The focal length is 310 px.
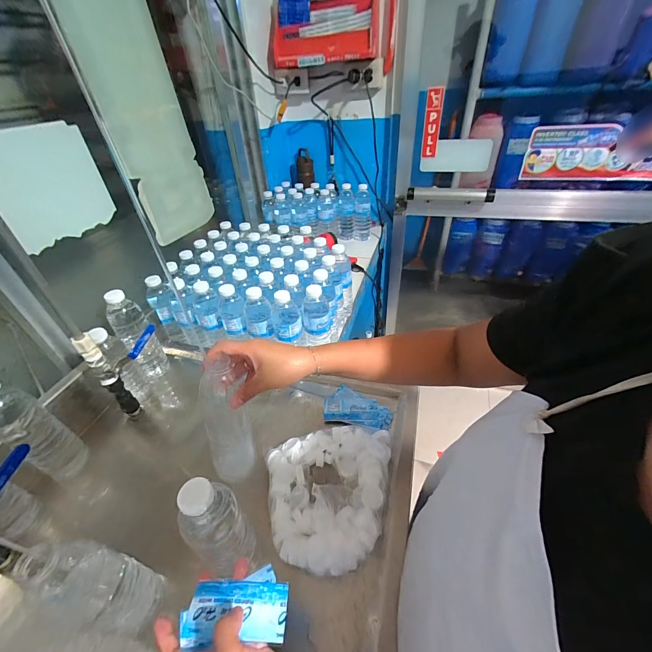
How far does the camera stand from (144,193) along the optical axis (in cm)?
68.5

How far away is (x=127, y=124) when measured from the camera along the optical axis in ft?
2.074

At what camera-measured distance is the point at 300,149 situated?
1.171 metres

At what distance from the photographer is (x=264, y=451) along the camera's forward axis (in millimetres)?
538

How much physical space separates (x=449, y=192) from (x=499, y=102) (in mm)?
1223

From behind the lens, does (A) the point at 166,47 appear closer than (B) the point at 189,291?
No

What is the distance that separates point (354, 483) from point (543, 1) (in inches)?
95.17

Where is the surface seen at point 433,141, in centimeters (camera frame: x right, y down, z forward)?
(36.8, -62.7, 104.6)

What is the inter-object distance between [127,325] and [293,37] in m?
1.029

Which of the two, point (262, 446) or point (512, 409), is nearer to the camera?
point (512, 409)

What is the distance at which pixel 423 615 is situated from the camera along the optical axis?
10.92 inches

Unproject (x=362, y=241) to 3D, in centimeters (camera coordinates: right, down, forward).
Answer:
(14.4, -33.5, 121.3)

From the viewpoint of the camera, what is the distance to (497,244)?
81.52 inches

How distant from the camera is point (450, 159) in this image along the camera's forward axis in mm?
1064

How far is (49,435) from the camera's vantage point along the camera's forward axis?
483 mm

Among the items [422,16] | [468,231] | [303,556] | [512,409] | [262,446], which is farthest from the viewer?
[468,231]

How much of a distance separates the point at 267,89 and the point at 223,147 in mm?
237

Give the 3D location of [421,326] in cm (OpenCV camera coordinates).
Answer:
(71.2, 0.2, 228.0)

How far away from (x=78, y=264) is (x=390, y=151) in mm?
1091

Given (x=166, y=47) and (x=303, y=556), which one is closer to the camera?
(x=303, y=556)

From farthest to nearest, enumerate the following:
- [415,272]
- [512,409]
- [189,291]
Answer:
1. [415,272]
2. [189,291]
3. [512,409]

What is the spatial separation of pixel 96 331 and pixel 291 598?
505 mm

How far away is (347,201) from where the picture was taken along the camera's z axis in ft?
3.760
